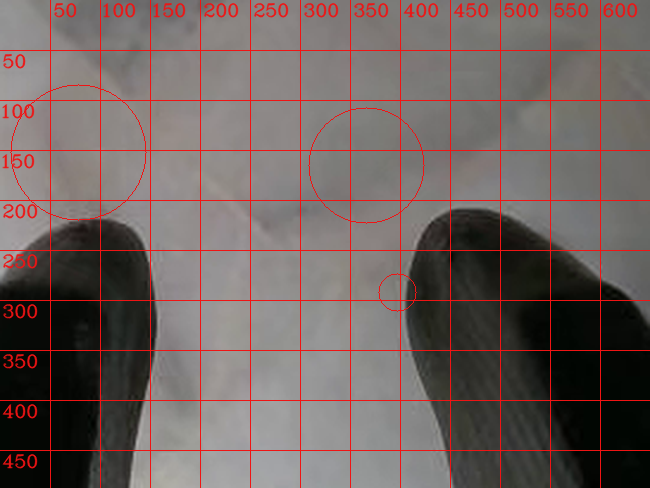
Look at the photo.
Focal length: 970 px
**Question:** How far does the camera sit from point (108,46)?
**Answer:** 0.699 m

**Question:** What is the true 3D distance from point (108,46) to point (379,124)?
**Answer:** 0.209 m

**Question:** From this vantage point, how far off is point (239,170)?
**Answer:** 0.686 m

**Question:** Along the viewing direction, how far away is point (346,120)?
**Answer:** 0.680 m

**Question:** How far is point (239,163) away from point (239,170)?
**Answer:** 0.005 m

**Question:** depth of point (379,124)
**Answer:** 0.678 m

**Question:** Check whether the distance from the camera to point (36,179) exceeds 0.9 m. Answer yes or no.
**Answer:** no

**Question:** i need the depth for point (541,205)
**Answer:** 0.667 m

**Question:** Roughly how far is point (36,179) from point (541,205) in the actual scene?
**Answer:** 0.361 m

